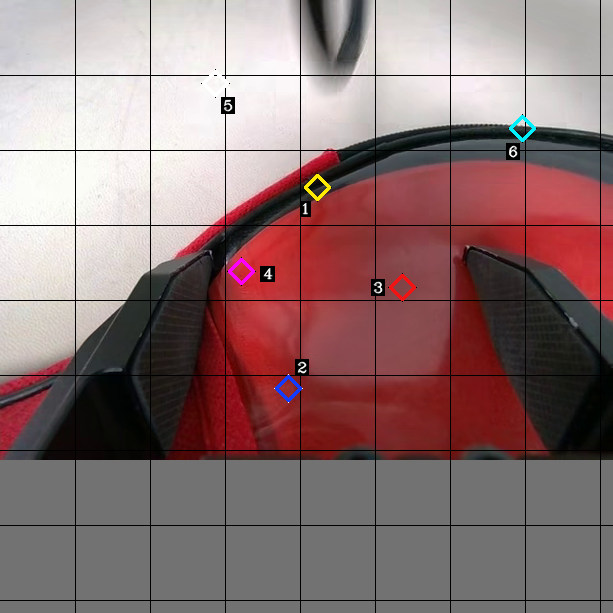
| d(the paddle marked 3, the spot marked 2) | 0.039m |
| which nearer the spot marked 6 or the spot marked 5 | the spot marked 6 |
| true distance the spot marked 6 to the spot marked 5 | 0.113m |
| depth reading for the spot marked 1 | 0.108m |
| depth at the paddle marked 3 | 0.099m |
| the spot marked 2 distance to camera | 0.087m |
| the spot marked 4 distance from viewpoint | 0.098m |
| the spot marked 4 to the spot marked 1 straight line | 0.032m |
